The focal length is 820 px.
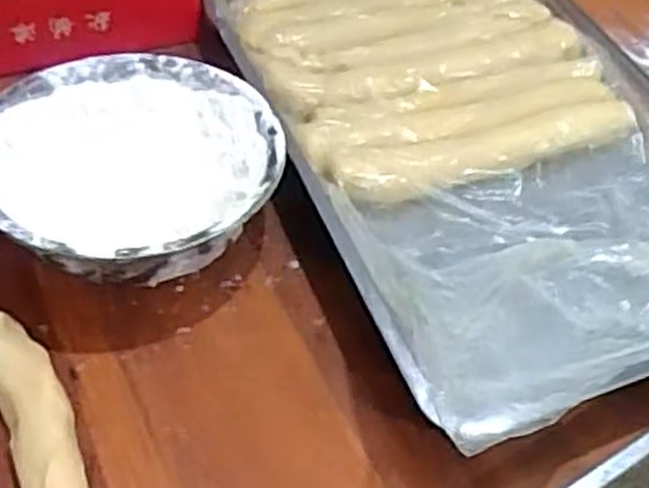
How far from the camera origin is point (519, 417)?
0.512 metres

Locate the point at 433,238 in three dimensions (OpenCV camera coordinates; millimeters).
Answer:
(92, -4, 689)

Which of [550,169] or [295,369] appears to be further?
[550,169]

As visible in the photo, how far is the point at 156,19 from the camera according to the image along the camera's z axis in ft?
2.705

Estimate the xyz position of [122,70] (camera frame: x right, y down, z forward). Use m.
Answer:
(-0.172, -0.149, 0.719)

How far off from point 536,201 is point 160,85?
348 mm

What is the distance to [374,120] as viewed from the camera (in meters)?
0.752

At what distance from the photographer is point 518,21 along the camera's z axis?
876mm

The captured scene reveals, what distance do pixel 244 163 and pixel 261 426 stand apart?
20.8 centimetres

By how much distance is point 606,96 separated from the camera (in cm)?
80.8

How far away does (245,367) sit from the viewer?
607 mm

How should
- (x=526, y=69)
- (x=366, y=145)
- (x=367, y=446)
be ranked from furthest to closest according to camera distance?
(x=526, y=69) → (x=366, y=145) → (x=367, y=446)

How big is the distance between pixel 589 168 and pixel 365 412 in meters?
0.333

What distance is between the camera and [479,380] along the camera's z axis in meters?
0.526

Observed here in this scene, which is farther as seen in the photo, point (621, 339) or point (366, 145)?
point (366, 145)

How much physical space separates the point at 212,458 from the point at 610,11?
0.792m

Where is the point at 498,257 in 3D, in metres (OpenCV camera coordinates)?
(0.141, 0.011, 0.655)

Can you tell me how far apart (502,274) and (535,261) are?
3.8cm

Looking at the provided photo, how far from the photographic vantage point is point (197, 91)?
0.718 m

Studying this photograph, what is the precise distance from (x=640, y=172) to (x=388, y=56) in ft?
0.910

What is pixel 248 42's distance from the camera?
0.818 m

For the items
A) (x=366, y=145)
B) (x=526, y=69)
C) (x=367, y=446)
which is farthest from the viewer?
(x=526, y=69)
